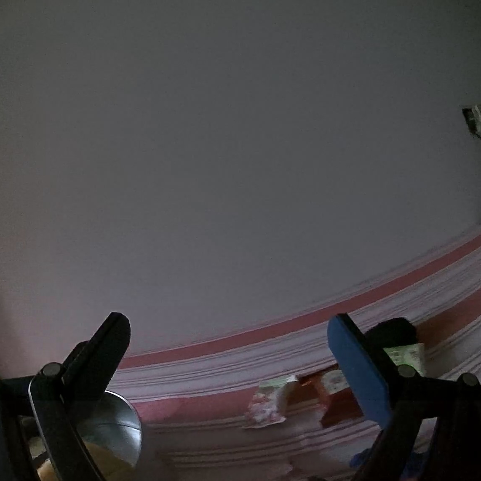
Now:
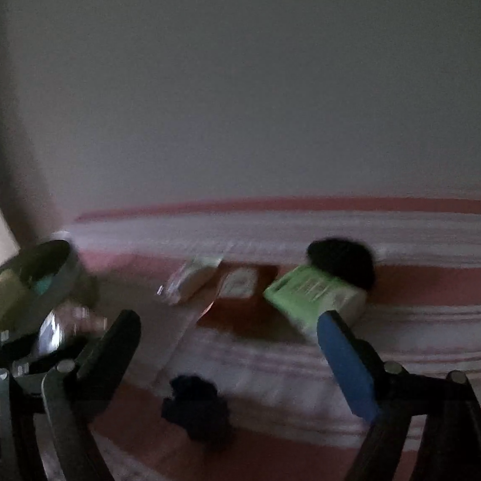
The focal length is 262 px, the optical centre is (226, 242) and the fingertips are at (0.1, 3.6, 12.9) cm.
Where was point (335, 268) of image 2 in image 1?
[396, 340]
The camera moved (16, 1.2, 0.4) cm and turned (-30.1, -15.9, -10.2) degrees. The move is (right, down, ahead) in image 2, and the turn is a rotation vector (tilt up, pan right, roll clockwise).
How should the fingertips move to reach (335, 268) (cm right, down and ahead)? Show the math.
Same point in image 1: (396, 340)
Lens distortion: too large to triangulate
Depth by eye ≈ 19.3 cm
Right of the camera ≈ 8.5 cm
Down from the camera ≈ 2.0 cm
From the fingertips = (right, down, depth) − fingertips = (8.5, 2.0, 19.3) − (0.1, 3.6, 12.9) = (8.4, -1.6, 6.4) cm
Between the fingers? no
